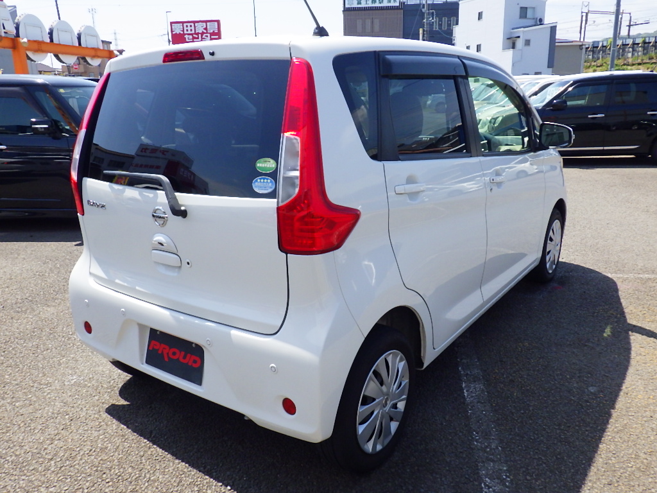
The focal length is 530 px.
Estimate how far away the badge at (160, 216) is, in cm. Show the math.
Opposite edges: (160, 206), (160, 226)
Physical size ≈ 7.2 cm
Size in the image = 226 - 206 = 20 px
Distance from the camera = focal length * physical size / size in the image = 530 * 7.2 / 20 = 190.8 cm
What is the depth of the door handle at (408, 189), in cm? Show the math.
Opposite edges: (394, 190), (425, 187)
Physical size ≈ 11.1 cm
Size in the image = sqrt((425 - 394)^2 + (190 - 187)^2) = 31 px
Distance from the camera = focal length * physical size / size in the image = 530 * 11.1 / 31 = 189.8 cm
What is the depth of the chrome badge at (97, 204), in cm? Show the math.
Opposite edges: (86, 202), (105, 206)
Physical size ≈ 8.2 cm
Size in the image = sqrt((105 - 86)^2 + (206 - 202)^2) = 19 px
Distance from the camera = focal length * physical size / size in the image = 530 * 8.2 / 19 = 228.7 cm
